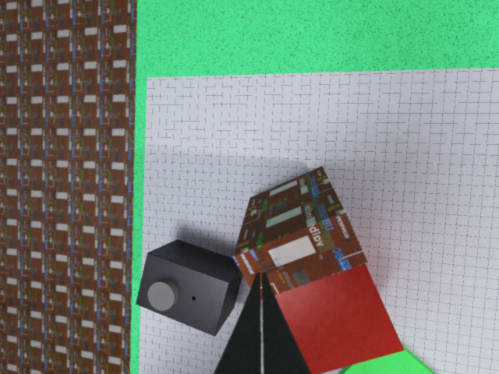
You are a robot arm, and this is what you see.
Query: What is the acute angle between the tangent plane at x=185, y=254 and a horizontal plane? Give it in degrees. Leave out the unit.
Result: 90
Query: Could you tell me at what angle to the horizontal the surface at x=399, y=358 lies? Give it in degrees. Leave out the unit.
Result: 0
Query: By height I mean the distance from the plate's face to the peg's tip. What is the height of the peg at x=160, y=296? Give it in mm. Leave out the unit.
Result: 8
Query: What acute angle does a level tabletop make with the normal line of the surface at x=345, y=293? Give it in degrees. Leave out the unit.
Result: 90
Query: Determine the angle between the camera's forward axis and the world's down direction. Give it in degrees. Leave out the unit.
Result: 14
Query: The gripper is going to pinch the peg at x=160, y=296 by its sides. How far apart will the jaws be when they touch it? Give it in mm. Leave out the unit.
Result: 26
